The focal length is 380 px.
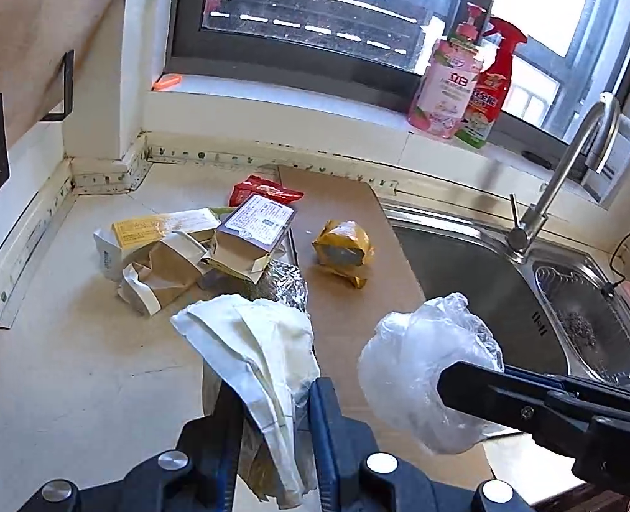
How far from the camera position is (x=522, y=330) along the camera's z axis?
2.024 ft

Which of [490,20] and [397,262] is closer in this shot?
[397,262]

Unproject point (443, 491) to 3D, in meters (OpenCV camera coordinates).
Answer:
(0.030, 0.050, 0.069)

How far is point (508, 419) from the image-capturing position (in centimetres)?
11.9

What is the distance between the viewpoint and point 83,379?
27.3 cm

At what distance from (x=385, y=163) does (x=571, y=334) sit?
51.4cm

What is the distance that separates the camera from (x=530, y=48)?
0.687 meters

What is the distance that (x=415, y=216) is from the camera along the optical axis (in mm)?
655

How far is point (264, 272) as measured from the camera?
1.206 ft

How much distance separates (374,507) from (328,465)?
0.015 metres

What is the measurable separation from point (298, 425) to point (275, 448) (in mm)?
11

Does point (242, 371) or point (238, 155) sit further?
point (238, 155)

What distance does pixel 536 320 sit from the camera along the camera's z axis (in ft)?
1.952

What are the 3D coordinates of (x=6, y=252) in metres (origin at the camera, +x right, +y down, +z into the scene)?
(-0.312, -0.012, 0.299)

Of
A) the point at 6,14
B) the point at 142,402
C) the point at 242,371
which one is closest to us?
the point at 242,371

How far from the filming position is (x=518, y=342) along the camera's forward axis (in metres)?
0.618

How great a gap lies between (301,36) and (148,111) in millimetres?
325

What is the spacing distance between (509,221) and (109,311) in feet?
2.567

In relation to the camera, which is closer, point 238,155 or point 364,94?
point 238,155

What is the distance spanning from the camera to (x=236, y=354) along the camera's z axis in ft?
0.313

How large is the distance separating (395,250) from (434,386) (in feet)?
1.285

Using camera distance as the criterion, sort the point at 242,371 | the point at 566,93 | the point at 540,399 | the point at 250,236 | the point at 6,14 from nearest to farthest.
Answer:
the point at 242,371, the point at 540,399, the point at 6,14, the point at 250,236, the point at 566,93

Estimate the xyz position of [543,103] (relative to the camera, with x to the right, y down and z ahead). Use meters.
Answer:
(0.576, -0.389, 0.780)
